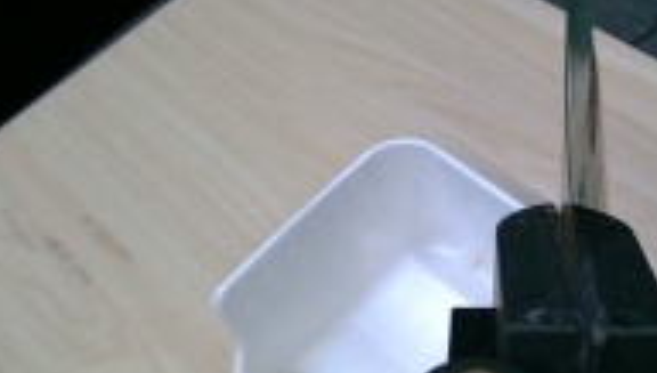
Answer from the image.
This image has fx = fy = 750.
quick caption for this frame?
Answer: A close view of a pale tabletop with an open white container and part of a black gripper in front of it.
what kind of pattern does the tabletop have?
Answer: Light wood grain
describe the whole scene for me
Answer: A white plastic container with rounded corners sits on a light wood-grain surface, and no objects stand out inside it. A black gripper part with a thin, shiny upright piece covers the right side of the view. The top corners of the image are dark.
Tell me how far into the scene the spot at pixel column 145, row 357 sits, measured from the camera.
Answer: approx. 44.4 cm
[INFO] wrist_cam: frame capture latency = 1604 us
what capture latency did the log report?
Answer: The log reported a frame capture latency of 1604 us.
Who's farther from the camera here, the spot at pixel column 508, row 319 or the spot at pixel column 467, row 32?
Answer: the spot at pixel column 467, row 32
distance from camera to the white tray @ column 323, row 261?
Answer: approx. 37.9 cm
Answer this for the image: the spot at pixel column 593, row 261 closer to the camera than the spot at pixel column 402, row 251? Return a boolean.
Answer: true
